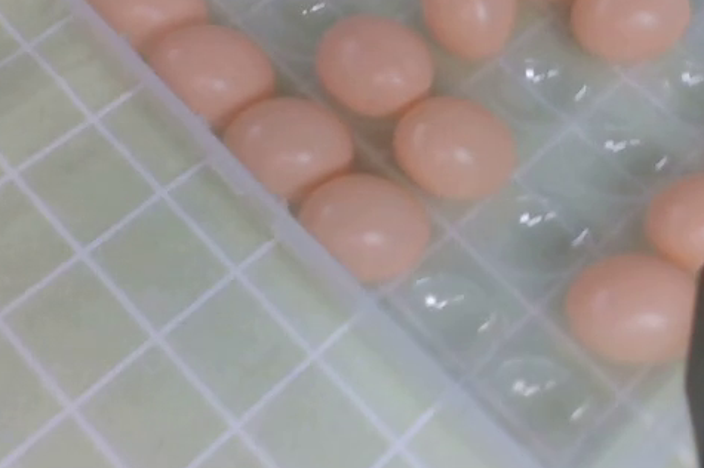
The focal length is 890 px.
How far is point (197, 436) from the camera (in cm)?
34.2
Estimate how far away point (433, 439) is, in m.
0.347
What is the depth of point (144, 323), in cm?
36.0
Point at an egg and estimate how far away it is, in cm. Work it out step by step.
Location: (629, 307)
Edges: (621, 363), (635, 253)
Size in pixels = sqrt((635 - 621)^2 + (363 - 253)^2) = 111 px
True size ≈ 4.3 cm
Depth = focal length * true size / size in pixels = 890 * 4.3 / 111 = 34.5 cm
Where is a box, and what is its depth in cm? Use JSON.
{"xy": [473, 302], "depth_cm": 36.8}
